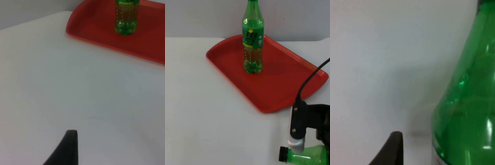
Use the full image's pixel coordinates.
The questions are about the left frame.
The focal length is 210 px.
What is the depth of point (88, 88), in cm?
51.0
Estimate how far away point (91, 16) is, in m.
0.699
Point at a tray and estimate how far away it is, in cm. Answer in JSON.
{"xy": [164, 48], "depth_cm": 56.7}
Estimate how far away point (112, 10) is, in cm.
71.1
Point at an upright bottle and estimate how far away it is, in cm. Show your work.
Pixel: (127, 17)
Edge pixels: (115, 17), (137, 17)
Size in the image = 137 - 115 = 22 px
Physical size ≈ 5.9 cm
Depth = focal length · physical size / size in the image = 210 · 5.9 / 22 = 56.3 cm
